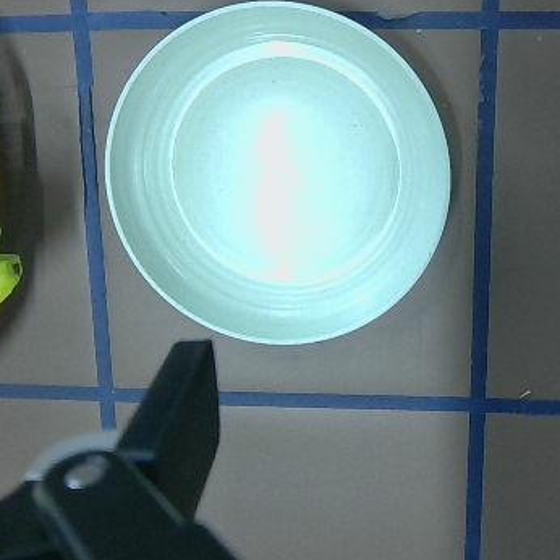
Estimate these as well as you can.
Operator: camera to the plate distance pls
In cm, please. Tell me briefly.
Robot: Roughly 44.3 cm.
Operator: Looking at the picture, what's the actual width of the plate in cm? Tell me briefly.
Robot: 19.4 cm, roughly.
